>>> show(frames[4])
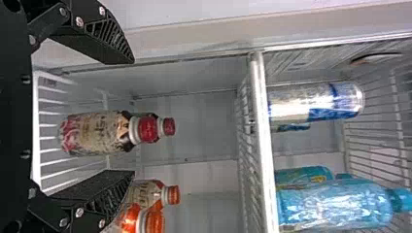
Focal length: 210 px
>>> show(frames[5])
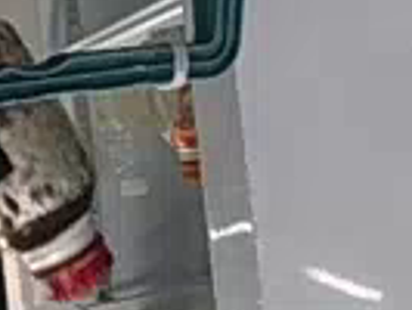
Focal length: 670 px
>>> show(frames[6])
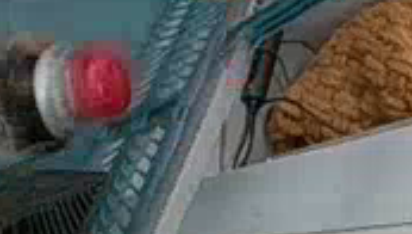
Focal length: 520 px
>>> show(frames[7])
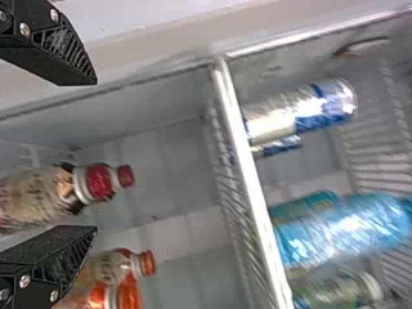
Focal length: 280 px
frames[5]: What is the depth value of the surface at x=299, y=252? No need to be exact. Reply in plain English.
I'd say 31 centimetres.
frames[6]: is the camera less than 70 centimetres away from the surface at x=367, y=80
No
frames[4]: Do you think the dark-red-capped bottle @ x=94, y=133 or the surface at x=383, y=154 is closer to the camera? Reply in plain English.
That would be the dark-red-capped bottle @ x=94, y=133.
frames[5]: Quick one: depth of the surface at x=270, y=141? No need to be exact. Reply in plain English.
It's 31 centimetres away.
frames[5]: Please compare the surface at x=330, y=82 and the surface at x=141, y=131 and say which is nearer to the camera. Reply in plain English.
The surface at x=330, y=82 is in front.
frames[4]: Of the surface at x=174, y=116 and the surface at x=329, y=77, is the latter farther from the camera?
No
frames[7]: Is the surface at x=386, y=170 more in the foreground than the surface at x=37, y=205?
No
